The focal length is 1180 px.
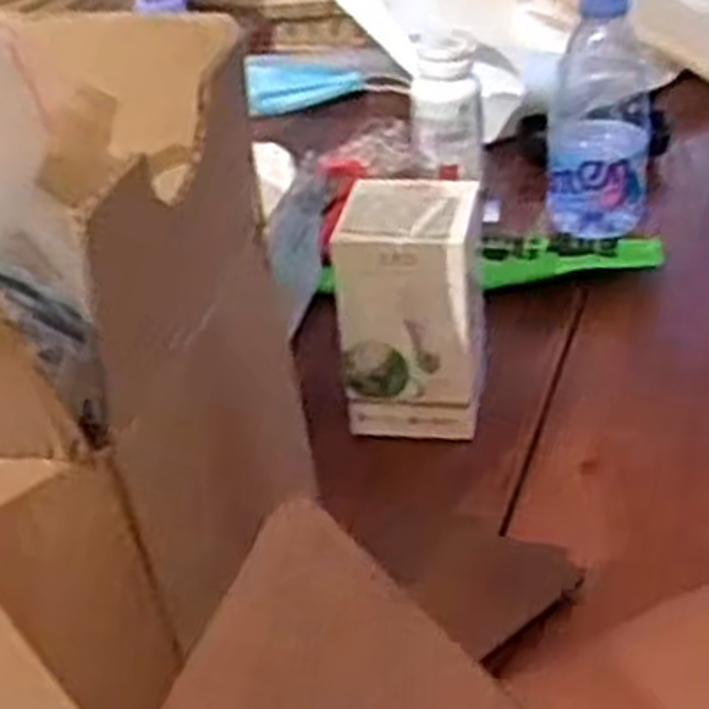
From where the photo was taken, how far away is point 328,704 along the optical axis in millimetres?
281

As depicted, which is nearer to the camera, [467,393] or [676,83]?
[467,393]

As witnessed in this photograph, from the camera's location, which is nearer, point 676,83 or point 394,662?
point 394,662

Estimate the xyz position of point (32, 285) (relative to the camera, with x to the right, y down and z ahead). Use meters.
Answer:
(-0.099, -0.021, 0.375)

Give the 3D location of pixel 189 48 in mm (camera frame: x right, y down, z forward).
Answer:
(-59, -109, 441)

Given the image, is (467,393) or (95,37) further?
(467,393)

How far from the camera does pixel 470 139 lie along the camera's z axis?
0.804m

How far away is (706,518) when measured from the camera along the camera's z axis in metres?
0.557

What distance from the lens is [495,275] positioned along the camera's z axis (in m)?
0.733

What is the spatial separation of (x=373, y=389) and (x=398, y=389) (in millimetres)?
13

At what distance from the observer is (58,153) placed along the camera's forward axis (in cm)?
47.9

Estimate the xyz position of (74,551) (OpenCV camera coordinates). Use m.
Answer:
(-0.088, 0.062, 0.374)

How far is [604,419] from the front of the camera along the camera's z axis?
63.5 centimetres

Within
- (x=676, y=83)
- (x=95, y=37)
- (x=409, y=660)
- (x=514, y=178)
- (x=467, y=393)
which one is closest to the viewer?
(x=409, y=660)

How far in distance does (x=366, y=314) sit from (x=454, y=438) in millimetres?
85

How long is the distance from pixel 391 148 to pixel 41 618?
0.583 meters

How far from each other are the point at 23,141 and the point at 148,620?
0.589 feet

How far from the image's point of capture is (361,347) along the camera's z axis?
1.997 feet

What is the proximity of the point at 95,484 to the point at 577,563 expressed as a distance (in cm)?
25.8

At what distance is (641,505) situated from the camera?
569 mm

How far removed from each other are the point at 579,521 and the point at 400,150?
421mm

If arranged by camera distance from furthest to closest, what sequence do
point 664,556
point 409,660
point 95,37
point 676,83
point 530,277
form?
point 676,83, point 530,277, point 664,556, point 95,37, point 409,660

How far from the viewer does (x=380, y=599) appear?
0.922ft
